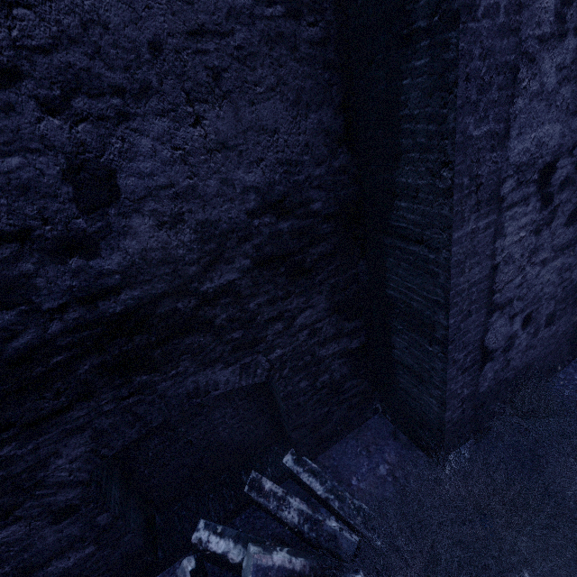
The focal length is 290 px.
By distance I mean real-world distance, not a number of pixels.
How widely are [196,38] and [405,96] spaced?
114cm

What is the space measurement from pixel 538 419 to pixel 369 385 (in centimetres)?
158

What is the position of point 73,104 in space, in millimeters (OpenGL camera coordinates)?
(-964, 827, -1294)

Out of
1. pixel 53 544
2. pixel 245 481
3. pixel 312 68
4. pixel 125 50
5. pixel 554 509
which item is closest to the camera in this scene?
pixel 125 50

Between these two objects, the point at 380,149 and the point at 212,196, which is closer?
the point at 212,196

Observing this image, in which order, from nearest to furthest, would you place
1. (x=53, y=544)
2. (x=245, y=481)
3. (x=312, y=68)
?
1. (x=312, y=68)
2. (x=53, y=544)
3. (x=245, y=481)

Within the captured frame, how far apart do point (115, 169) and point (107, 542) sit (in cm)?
259

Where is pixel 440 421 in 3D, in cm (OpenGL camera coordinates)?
(130, -114, -247)

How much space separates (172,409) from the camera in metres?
2.03

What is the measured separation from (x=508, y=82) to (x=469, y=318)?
1.43 m

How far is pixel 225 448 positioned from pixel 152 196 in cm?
249

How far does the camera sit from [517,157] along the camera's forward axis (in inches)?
69.4

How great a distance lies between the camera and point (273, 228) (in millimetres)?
1979

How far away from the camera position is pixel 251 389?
2.82 m

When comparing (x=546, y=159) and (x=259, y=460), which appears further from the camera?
(x=259, y=460)

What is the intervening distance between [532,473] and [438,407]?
2.77 feet

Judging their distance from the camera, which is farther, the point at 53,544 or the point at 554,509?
the point at 554,509

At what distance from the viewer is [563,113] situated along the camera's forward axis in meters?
1.85

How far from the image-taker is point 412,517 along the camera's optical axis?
2.24m

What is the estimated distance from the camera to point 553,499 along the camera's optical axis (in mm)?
2143

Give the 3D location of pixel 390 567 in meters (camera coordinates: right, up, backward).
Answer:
(0.72, -1.96, -2.02)

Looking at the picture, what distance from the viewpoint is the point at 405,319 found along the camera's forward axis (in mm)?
2385

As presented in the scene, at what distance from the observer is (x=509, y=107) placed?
5.24 feet
